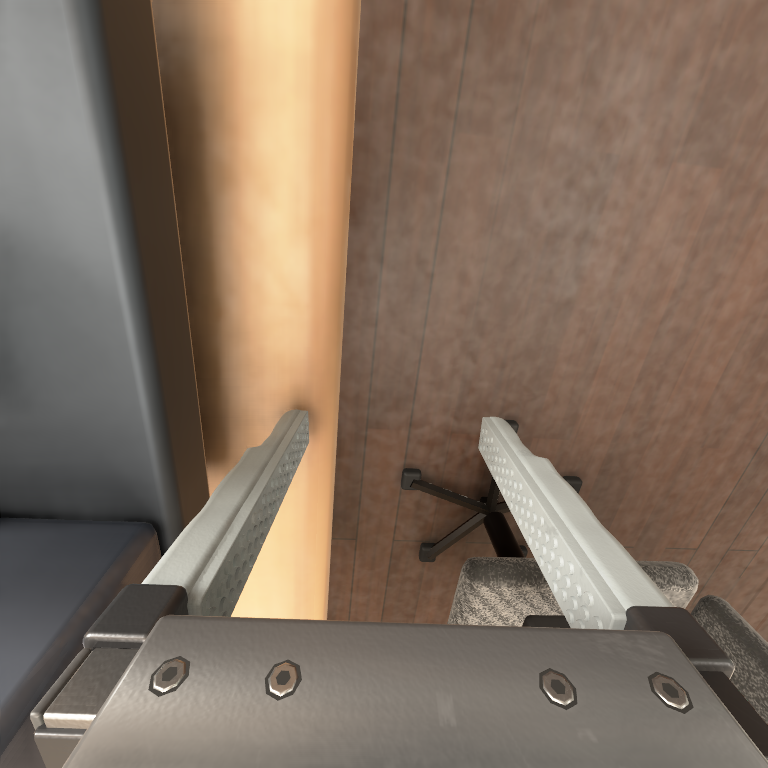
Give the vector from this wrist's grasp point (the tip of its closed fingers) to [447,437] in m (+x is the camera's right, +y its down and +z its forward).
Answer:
(0.190, 0.142, 0.910)

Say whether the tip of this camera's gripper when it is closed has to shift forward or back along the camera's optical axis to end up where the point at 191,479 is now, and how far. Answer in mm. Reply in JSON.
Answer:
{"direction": "back", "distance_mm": 36}

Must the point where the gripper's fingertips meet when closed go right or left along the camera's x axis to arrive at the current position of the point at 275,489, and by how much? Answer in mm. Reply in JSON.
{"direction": "left", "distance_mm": 41}

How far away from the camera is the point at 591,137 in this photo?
785mm

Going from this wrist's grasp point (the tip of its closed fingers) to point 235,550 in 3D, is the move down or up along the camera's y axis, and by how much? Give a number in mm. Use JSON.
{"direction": "down", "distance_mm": 19}

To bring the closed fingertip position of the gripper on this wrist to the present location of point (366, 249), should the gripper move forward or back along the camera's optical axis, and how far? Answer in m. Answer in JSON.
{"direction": "forward", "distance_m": 0.684}

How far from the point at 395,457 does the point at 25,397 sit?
40.51 inches

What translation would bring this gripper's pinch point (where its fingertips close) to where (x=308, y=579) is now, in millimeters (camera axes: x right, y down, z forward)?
(-51, 98, 48)

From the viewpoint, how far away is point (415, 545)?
1.248 m

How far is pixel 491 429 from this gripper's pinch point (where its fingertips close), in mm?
44

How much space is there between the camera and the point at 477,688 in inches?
1.85

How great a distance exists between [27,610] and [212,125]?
15.4 cm

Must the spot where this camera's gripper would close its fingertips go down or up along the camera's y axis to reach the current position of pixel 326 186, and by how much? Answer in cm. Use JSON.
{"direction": "up", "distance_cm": 9.7}

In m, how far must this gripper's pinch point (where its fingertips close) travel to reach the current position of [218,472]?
0.093

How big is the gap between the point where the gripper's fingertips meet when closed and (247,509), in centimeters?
8.4

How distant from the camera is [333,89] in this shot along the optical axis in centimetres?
12.3

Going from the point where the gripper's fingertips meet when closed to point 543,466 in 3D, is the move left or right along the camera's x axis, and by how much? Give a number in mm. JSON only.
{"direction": "right", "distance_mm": 50}

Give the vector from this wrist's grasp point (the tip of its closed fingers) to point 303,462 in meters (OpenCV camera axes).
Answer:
(-0.046, 0.019, 0.013)

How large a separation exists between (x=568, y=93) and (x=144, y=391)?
1012mm

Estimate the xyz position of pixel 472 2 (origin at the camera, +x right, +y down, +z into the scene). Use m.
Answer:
(0.173, -0.744, 0.684)
